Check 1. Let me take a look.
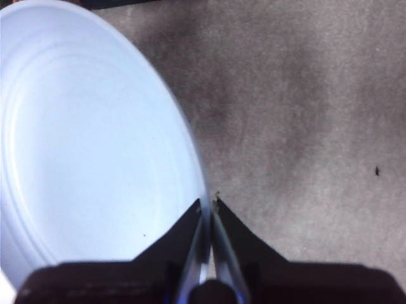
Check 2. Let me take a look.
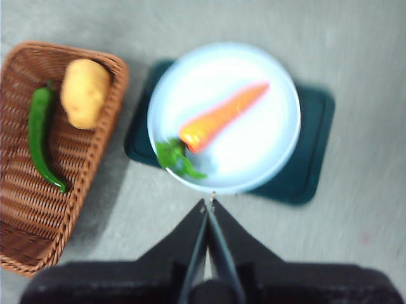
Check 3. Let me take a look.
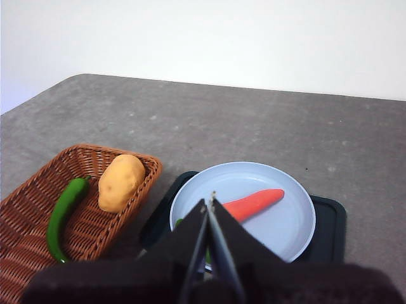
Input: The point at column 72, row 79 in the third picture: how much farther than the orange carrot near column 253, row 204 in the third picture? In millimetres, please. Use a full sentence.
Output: From the camera, the point at column 72, row 79 in the third picture is more distant than the orange carrot near column 253, row 204 in the third picture by 546 mm.
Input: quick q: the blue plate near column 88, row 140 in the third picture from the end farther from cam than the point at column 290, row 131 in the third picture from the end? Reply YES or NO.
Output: NO
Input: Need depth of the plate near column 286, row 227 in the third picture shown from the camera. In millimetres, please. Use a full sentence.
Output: The plate near column 286, row 227 in the third picture shown has a depth from the camera of 397 mm.
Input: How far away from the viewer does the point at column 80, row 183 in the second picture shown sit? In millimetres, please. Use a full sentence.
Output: Relative to the camera, the point at column 80, row 183 in the second picture shown sits at a depth of 348 mm.
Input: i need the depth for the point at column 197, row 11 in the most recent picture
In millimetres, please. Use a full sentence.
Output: The camera sees the point at column 197, row 11 in the most recent picture at a depth of 711 mm.
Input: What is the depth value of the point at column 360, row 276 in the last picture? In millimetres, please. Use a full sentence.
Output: Measured from the camera, the point at column 360, row 276 in the last picture is 54 mm away.
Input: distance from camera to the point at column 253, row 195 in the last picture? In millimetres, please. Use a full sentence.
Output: The range from the camera to the point at column 253, row 195 in the last picture is 415 mm.
